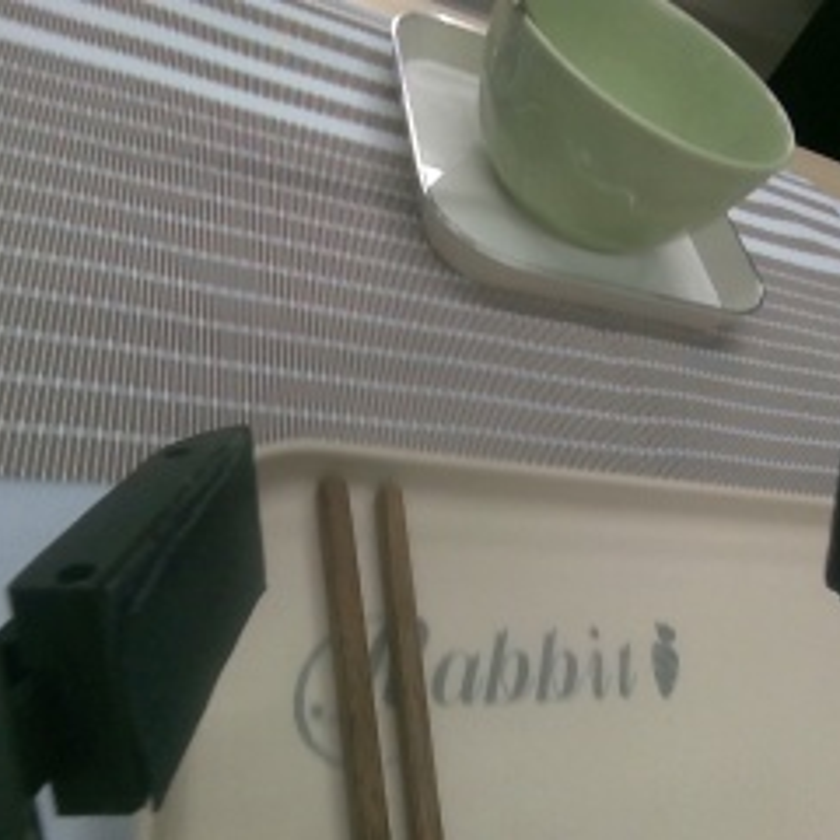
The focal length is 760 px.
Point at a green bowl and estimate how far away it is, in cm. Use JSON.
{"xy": [635, 120], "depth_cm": 22.7}
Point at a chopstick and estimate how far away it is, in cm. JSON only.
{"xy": [414, 715], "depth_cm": 15.8}
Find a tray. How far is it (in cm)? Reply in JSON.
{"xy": [733, 726], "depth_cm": 19.5}
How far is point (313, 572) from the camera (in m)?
0.168
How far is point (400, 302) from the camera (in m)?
0.238
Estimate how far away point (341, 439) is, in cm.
19.8
